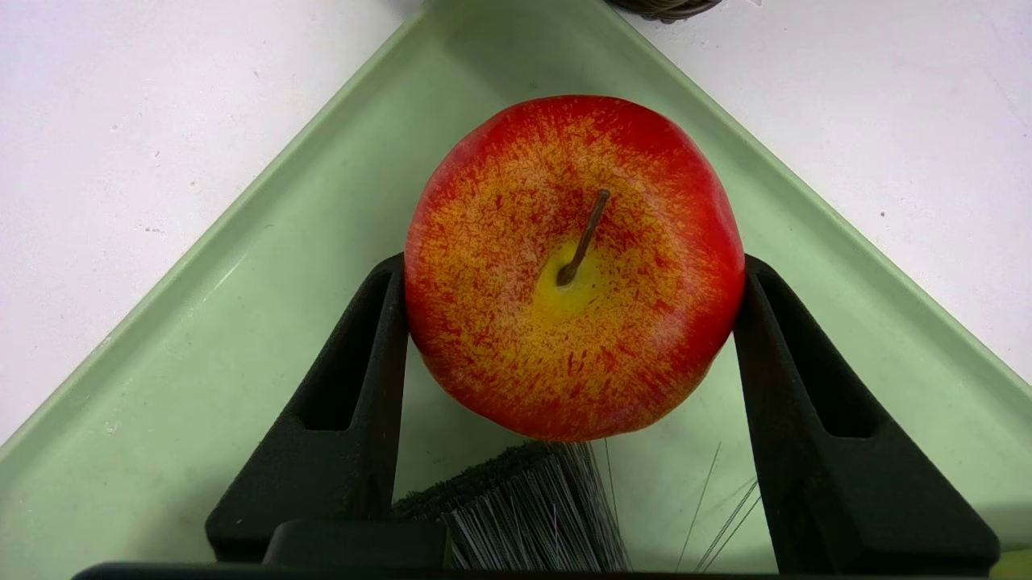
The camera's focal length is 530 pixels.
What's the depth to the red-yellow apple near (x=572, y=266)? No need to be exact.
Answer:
That's 10 cm.
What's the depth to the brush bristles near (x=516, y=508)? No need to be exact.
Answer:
That's 13 cm.
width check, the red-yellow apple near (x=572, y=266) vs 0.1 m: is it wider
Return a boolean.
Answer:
false
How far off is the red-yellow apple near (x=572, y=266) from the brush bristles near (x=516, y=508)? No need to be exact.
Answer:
Approximately 7 cm.
